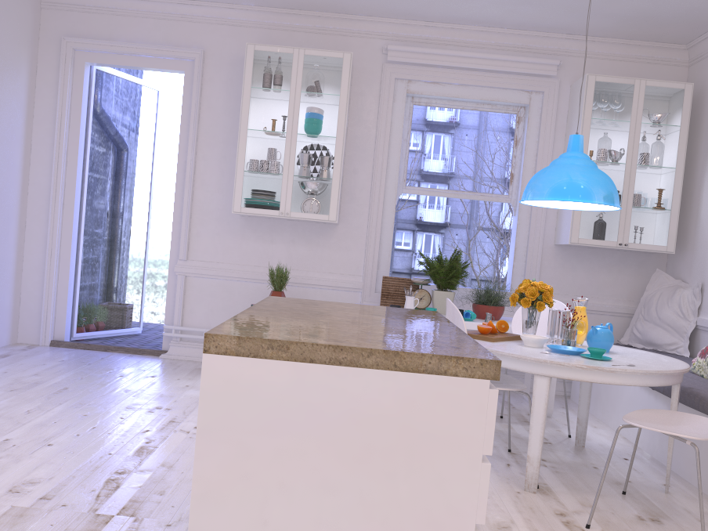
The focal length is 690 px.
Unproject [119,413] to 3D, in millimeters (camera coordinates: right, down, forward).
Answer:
(-1327, 840, 3903)

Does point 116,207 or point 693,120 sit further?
point 116,207

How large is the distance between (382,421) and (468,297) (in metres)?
3.83

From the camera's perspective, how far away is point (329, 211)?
538 centimetres

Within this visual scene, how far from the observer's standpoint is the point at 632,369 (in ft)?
10.2

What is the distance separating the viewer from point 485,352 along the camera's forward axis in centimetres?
163

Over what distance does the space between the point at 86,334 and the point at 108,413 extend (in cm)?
251

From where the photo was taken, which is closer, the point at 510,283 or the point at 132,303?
the point at 510,283

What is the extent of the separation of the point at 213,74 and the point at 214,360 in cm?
466

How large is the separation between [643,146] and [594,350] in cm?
264

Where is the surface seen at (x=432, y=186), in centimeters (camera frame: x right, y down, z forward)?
(67, -67, 591)

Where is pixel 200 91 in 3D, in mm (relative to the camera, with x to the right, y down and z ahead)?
(-1262, -1428, 5710)

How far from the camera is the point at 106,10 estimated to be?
5.72 m

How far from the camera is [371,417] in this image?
152cm

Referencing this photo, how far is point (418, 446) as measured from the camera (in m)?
1.52

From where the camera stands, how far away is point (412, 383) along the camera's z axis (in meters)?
1.52

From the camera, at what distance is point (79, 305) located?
6.09 meters

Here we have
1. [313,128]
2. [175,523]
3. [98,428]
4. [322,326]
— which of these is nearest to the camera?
[322,326]

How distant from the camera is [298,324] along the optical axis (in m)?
1.83

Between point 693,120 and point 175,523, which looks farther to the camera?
point 693,120

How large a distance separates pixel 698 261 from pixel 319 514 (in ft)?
15.2

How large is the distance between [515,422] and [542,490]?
4.45ft

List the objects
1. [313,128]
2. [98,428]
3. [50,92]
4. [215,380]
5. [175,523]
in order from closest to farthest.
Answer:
[215,380], [175,523], [98,428], [313,128], [50,92]
